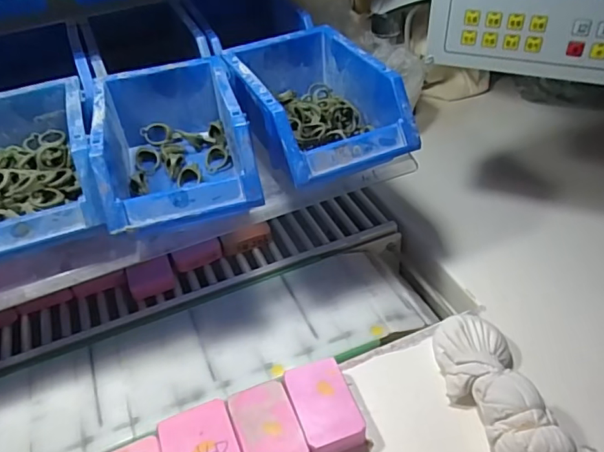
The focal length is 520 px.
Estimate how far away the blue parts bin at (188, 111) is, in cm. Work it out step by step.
Endpoints: (153, 67), (187, 224)
Physical span ≈ 14.3 cm
Span in the image = √((187 - 153)² + (224 - 67)²) = 161 px
Distance from the camera = focal length × physical span / span in the image = 520 × 14.3 / 161 = 46.2 cm
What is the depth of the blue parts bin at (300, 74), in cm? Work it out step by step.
Endpoints: (250, 125), (400, 75)
Physical span ≈ 15.0 cm
Span in the image = √((400 - 250)² + (125 - 75)²) = 158 px
Distance from the camera = focal length × physical span / span in the image = 520 × 15.0 / 158 = 49.4 cm
